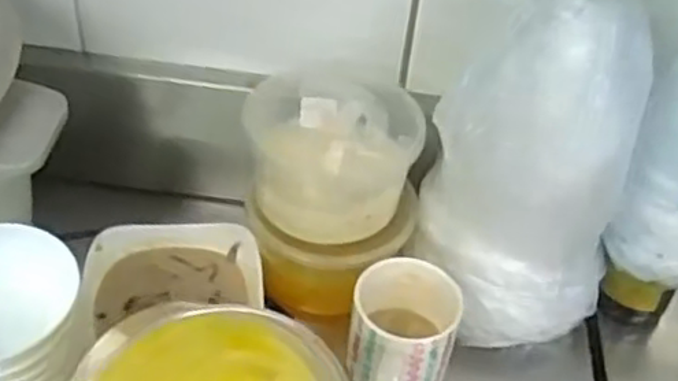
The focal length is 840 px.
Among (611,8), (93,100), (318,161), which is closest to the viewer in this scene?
(611,8)

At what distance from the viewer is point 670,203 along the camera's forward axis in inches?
25.63

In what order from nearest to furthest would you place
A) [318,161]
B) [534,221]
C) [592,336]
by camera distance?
[534,221] < [318,161] < [592,336]

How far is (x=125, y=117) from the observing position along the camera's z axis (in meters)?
0.996

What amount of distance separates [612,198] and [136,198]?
0.505 meters

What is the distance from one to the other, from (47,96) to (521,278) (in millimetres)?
376

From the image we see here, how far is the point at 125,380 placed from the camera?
0.454 m

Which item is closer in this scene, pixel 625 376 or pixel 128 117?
pixel 625 376

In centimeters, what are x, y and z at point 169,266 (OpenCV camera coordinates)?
(-14.7, 6.5, 72.5)

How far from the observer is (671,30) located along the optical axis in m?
0.611

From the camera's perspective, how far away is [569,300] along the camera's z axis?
0.691m

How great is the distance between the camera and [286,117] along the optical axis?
27.30 inches

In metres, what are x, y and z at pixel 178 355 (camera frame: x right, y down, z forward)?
(-0.089, 0.091, 0.466)

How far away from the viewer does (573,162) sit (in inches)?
23.38

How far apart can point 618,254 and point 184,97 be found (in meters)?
0.548

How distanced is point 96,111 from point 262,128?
36.0 centimetres

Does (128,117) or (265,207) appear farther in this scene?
(128,117)

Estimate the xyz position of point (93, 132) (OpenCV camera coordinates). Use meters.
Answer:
(-0.291, -0.069, 0.985)

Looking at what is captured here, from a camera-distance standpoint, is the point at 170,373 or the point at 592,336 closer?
the point at 170,373

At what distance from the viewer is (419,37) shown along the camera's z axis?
72.5 cm

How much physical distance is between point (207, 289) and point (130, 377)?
0.895 feet

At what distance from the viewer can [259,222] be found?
0.711m

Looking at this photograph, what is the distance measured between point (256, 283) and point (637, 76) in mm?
345
